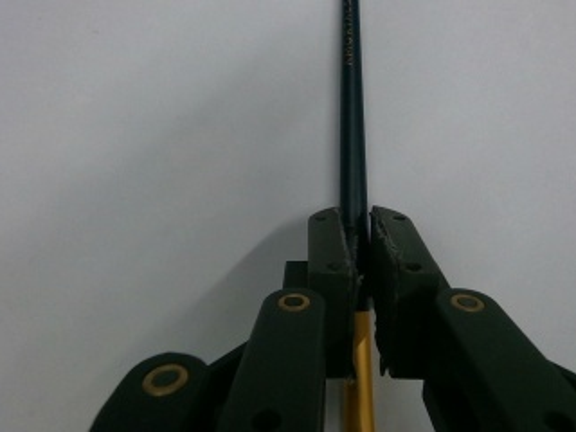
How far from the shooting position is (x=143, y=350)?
0.359 ft

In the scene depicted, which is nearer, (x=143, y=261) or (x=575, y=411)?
(x=575, y=411)

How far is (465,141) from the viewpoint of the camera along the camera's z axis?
11.5 centimetres

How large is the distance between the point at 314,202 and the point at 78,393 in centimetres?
8.1

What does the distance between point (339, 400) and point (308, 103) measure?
84 mm

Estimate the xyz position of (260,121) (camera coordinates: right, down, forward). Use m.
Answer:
(-0.008, -0.029, 0.121)

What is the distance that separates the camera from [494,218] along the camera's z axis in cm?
11.0

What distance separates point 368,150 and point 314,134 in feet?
0.056

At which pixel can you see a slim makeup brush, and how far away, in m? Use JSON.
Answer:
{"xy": [351, 108], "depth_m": 0.110}

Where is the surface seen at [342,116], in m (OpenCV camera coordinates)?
(0.017, -0.030, 0.115)

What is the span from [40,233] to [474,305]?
117 millimetres

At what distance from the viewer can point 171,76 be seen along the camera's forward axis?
0.413 ft

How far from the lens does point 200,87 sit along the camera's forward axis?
124 millimetres

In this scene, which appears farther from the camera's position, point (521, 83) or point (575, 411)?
point (521, 83)

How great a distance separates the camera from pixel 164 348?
0.109 metres

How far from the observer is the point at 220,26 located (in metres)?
0.128

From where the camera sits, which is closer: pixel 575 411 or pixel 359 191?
pixel 575 411

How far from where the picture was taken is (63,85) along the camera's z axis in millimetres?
128
